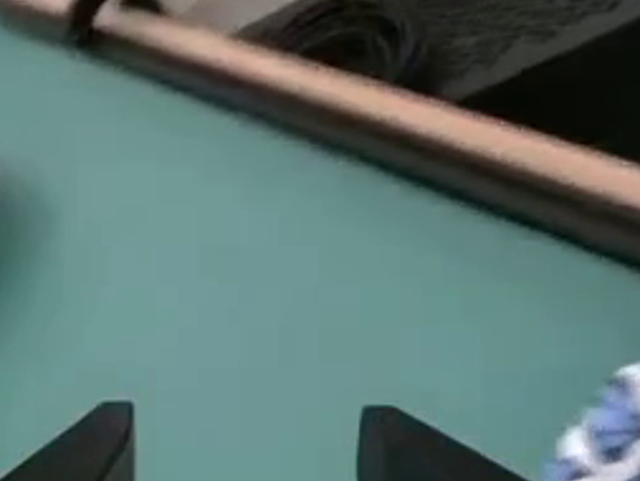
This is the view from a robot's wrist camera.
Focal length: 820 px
depth at the spot at (418,406) - 357 millimeters
3D dist the spot at (236,477) to the spot at (615,363) - 164 millimeters
the spot at (337,87) range from camera - 462 millimeters
the spot at (72,315) z-depth - 450 millimeters
the spot at (236,477) camera depth - 363 millimeters
the spot at (615,363) depth (from camera) - 344 millimeters
the spot at (49,49) observed depth - 605 millimeters
